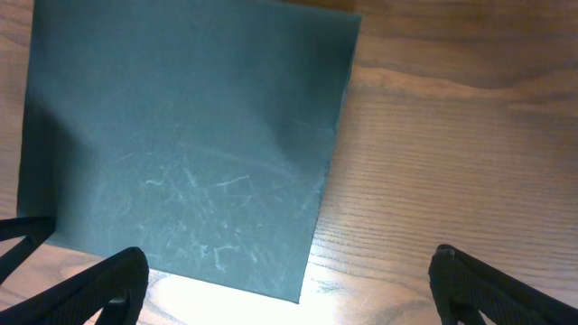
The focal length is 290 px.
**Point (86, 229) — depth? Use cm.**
It's roughly 19.7 cm from the lens.

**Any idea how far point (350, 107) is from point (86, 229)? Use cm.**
Just about 22.0 cm.

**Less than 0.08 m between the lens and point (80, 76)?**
nope

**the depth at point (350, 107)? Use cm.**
25.3 cm or so.

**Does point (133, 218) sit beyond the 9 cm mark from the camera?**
yep

